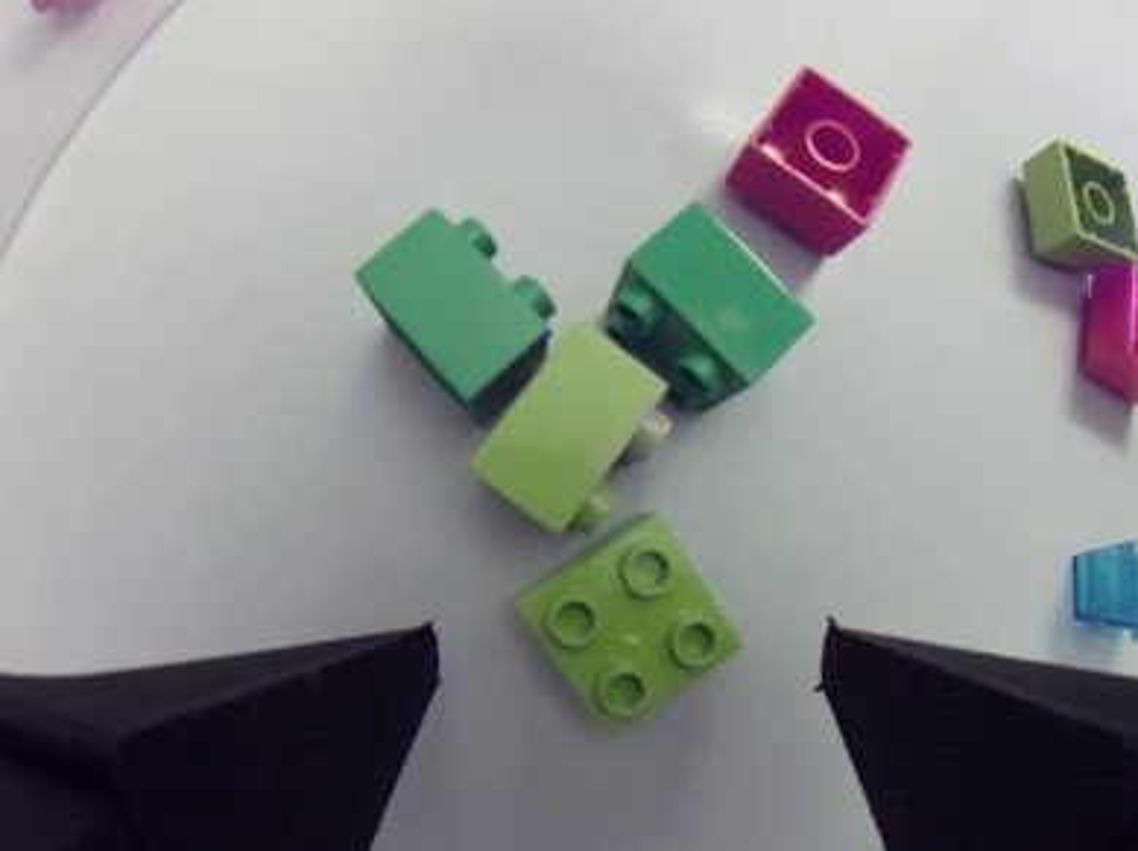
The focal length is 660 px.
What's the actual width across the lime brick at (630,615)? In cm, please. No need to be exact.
3
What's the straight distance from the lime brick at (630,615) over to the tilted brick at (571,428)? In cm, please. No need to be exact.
4
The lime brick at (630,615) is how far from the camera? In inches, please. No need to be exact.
5
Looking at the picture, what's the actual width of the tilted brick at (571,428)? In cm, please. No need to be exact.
2
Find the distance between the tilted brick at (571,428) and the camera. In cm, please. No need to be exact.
11
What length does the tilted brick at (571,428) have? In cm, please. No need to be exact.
3
